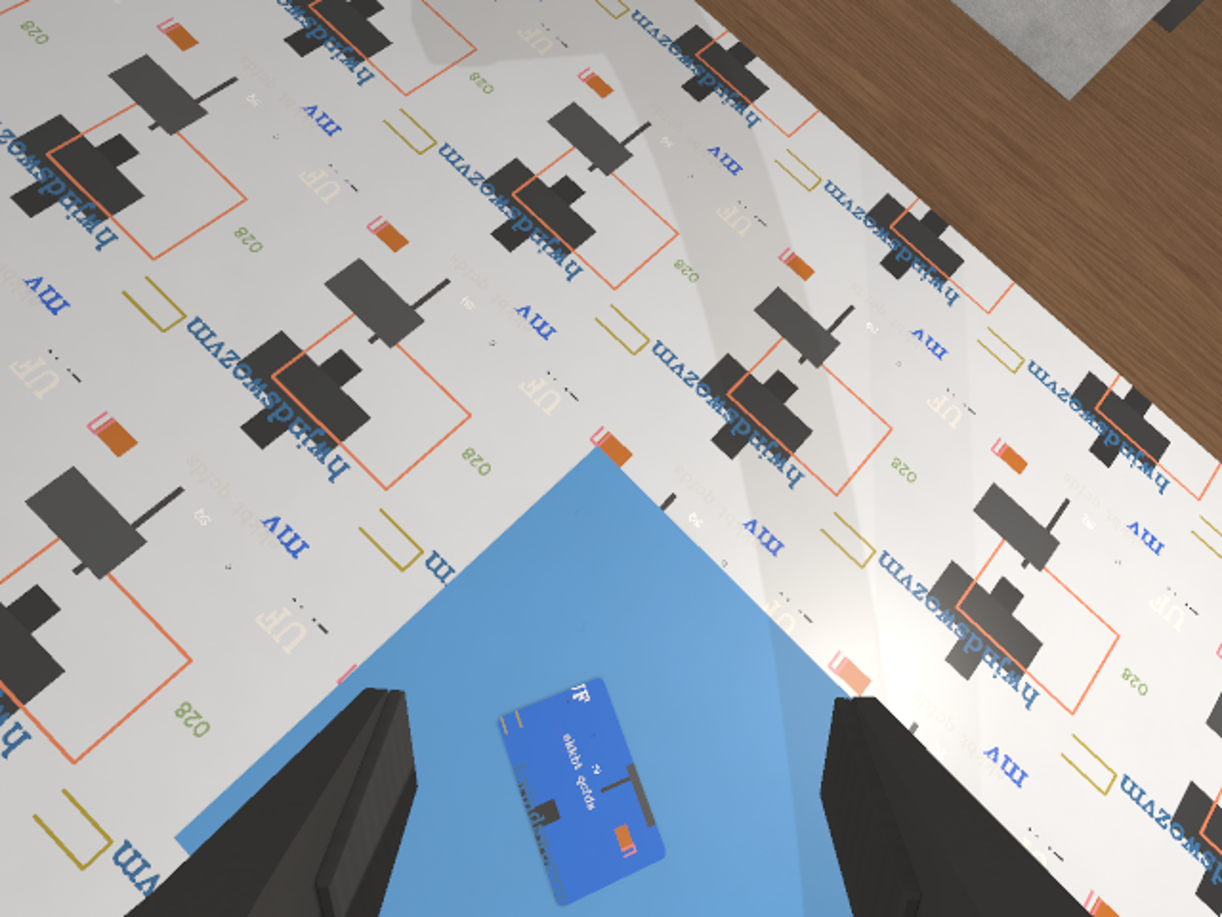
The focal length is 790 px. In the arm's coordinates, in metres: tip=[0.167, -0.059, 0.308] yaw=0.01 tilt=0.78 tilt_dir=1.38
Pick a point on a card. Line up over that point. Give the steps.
Card: pixel (581, 791)
Where the gripper would land, going straight down: (499, 726)
Error right in the image ≈ 0.040 m
Error up in the image ≈ -0.027 m
Image right, in the arm's axes = (cos(yaw), sin(yaw)) = (cos(0.01), sin(0.01)) = (1.000, 0.010)
Image up, in the arm's axes = (-sin(yaw), cos(yaw)) = (-0.010, 1.000)
Move = error right × image right + error up × image up = 0.040 × (1.000, 0.010) + (-0.027) × (-0.010, 1.000) = (0.040, -0.027) m
New position = tip + move = (0.167, -0.059) + (0.040, -0.027) = (0.207, -0.086) m
Distance to move = √(0.040² + (-0.027)²) = 0.048 m
Lined up already (within 0.02 m)? 0.048 ≥ 0.02, so no
